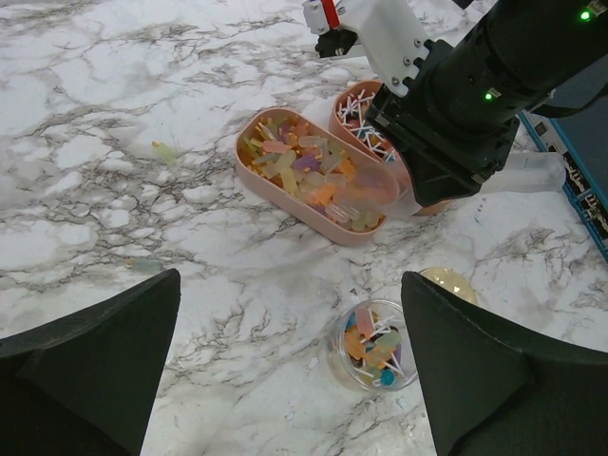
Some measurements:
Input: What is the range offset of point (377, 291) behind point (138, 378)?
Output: 304 millimeters
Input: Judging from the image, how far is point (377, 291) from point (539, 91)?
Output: 263 millimeters
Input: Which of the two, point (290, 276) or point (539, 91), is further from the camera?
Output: point (290, 276)
